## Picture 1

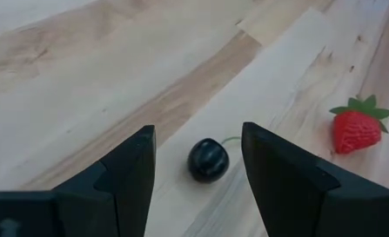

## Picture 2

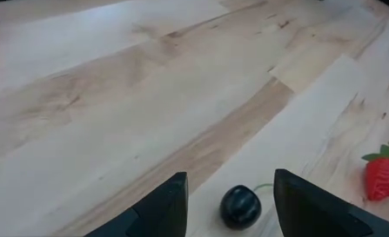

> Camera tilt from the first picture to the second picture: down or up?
up
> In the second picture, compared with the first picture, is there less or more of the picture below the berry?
less
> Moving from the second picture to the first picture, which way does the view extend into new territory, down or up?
down
